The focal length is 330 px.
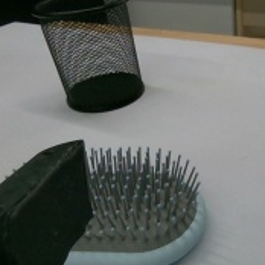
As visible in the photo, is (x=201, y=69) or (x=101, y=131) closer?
(x=101, y=131)

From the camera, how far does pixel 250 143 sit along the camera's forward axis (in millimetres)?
248

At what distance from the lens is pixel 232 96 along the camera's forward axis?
1.040ft

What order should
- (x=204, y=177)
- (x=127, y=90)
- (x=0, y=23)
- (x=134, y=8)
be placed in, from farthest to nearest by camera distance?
(x=134, y=8) → (x=0, y=23) → (x=127, y=90) → (x=204, y=177)

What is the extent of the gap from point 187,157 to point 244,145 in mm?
45

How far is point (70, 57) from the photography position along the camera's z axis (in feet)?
1.03

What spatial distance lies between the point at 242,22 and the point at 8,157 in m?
1.41

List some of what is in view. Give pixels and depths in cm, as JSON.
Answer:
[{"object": "cup", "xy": [87, 50], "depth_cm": 30.8}, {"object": "brush", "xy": [140, 211], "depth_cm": 18.3}]

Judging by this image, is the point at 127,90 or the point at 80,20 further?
the point at 127,90

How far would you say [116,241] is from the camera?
7.03 inches

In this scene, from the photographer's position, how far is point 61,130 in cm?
32.4

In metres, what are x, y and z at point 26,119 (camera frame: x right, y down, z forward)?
(-0.101, -0.013, 0.355)

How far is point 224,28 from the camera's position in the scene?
58.85 inches

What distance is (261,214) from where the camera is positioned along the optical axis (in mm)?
189

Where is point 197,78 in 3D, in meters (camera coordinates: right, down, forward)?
(0.073, -0.061, 0.367)

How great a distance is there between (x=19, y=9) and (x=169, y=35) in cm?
119.8

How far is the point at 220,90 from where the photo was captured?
334 millimetres

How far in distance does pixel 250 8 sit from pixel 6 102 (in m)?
1.30
